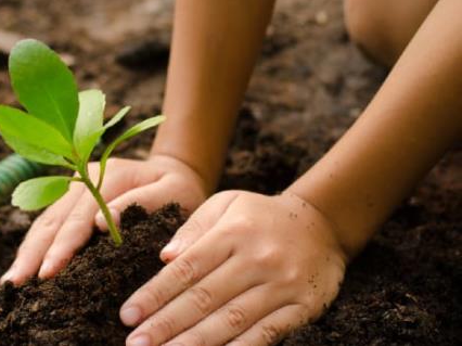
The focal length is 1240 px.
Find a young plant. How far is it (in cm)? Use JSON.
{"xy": [58, 128], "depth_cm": 74.2}
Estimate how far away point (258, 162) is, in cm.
95.5
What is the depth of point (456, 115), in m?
0.785
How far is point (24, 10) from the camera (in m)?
1.307
